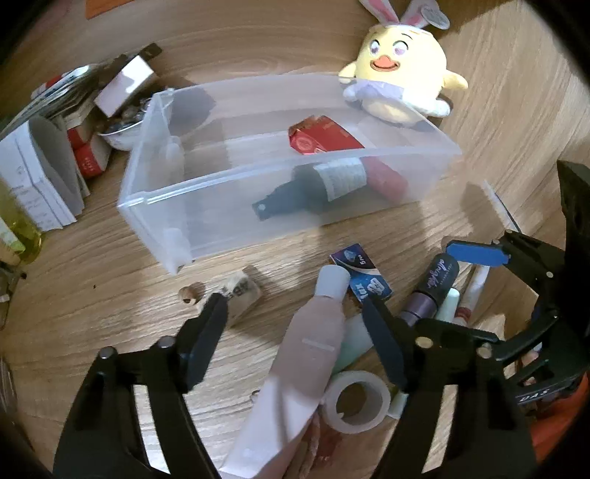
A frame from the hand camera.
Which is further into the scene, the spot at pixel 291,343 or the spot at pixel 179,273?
the spot at pixel 179,273
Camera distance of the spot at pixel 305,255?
16.8 cm
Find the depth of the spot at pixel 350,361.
11.6 cm
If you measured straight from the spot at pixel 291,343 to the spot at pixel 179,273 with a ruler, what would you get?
9.6 cm
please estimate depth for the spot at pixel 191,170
20.7 cm
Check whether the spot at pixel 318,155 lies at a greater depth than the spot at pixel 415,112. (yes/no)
no
